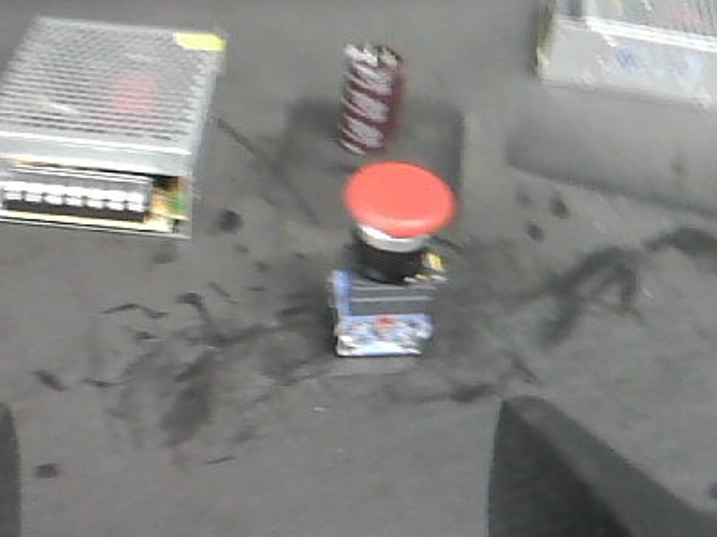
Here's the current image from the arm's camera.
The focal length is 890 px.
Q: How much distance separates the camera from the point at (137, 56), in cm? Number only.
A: 44.7
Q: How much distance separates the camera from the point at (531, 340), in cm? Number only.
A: 39.1
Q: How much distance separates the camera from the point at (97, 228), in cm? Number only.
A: 40.5
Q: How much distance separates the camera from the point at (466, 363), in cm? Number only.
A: 37.7
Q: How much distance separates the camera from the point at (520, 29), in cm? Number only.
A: 58.8
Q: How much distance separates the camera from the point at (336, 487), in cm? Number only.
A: 32.7
